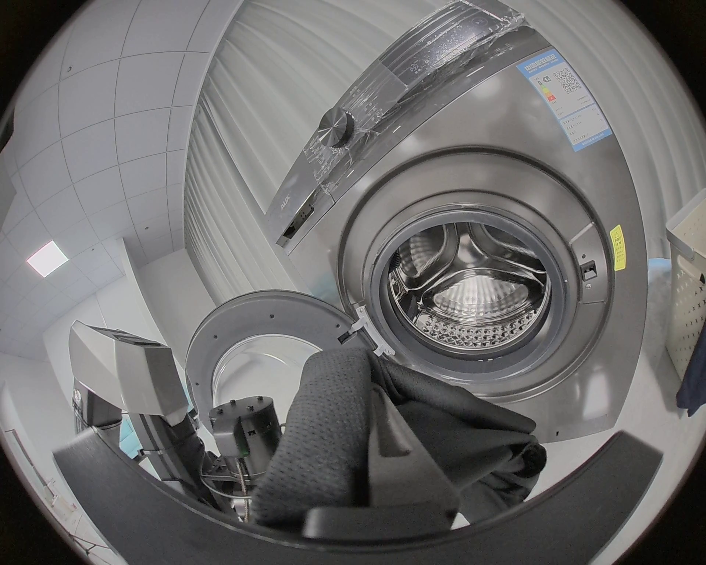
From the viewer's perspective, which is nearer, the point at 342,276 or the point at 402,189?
the point at 402,189

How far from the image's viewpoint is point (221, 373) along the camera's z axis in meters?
0.31

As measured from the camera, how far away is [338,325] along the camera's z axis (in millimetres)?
376

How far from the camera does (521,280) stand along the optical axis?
1.410 ft

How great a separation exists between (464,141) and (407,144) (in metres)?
0.07

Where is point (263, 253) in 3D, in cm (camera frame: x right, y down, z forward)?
(-72.8, -22.6, 145.2)

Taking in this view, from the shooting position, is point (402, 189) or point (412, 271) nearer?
point (402, 189)

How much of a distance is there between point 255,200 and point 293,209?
1.14m

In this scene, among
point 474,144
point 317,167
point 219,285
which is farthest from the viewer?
point 219,285

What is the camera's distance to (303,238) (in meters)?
0.39

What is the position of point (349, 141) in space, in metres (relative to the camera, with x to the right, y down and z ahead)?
(-0.006, -0.197, 0.231)

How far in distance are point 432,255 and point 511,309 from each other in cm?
29.0

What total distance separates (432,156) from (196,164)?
8.795ft

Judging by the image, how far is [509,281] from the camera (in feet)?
1.48

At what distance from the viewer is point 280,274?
4.680 feet

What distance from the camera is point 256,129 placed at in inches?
36.95

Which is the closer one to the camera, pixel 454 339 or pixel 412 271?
pixel 454 339

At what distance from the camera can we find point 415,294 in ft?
2.14

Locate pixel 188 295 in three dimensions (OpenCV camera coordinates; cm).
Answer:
(-322.7, 26.8, 301.6)

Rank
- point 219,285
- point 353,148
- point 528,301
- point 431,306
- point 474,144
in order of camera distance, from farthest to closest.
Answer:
point 219,285 → point 431,306 → point 528,301 → point 353,148 → point 474,144

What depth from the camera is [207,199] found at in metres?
1.71

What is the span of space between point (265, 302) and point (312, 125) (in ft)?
2.99

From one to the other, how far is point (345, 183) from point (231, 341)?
36.1cm
